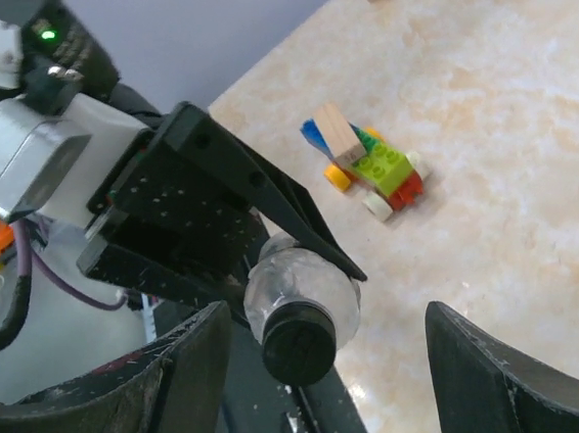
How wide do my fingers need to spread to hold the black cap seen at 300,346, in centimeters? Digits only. 2.8
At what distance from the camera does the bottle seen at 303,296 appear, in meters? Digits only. 0.191
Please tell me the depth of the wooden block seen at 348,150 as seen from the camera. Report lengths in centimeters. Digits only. 35.0
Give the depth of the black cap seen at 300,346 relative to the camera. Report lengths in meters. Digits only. 0.172
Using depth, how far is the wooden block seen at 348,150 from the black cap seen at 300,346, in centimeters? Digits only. 21.4
